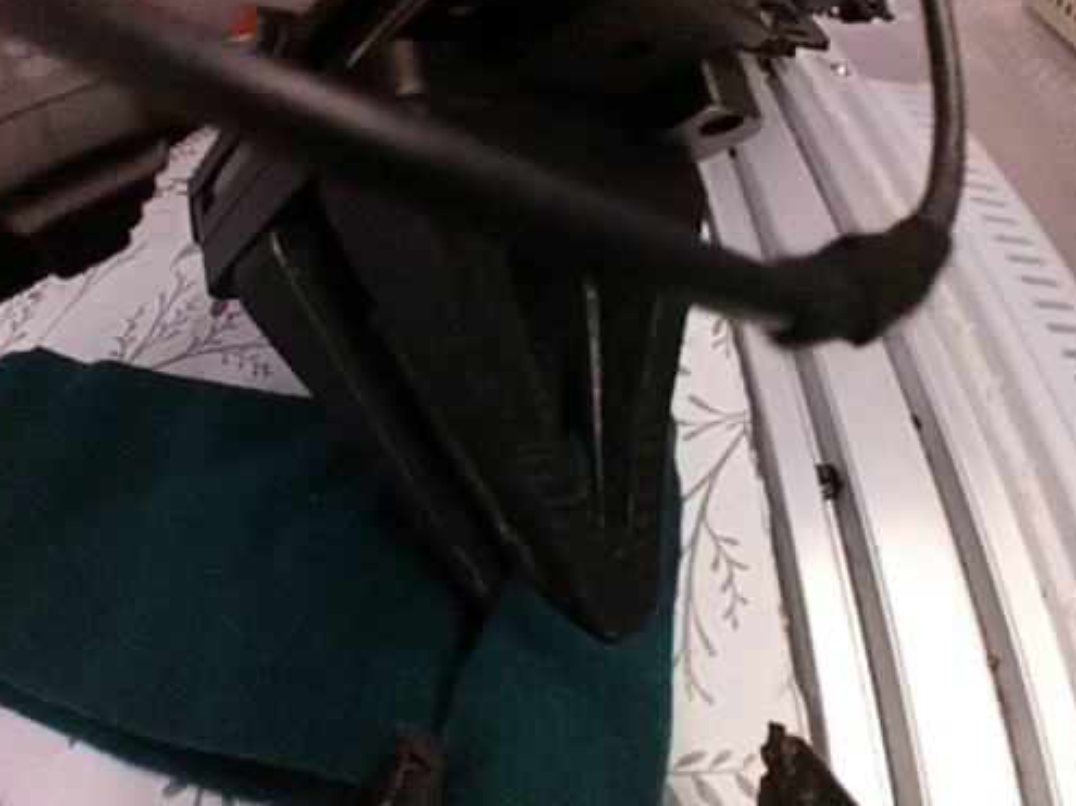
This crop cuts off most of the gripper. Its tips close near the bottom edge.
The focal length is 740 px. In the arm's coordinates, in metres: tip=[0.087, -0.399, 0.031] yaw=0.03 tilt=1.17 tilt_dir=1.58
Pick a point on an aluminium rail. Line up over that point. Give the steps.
Aluminium rail: at (929, 537)
Where the gripper would land: (599, 772)
Offset right in the image ≈ 0.075 m
Offset up in the image ≈ 0.054 m
Image right, in the arm's axes = (cos(yaw), sin(yaw)) = (cos(0.03), sin(0.03)) = (1.000, 0.030)
Image up, in the arm's axes = (-sin(yaw), cos(yaw)) = (-0.030, 1.000)
Move = offset right × image right + offset up × image up = 0.075 × (1.000, 0.030) + 0.054 × (-0.030, 1.000) = (0.073, 0.056) m
Goal = tip + move = (0.087, -0.399) + (0.073, 0.056) = (0.160, -0.343) m
Distance to move = √(0.073² + 0.056²) = 0.092 m
Lined up before the move (within 0.02 m)? 0.092 ≥ 0.02, so no
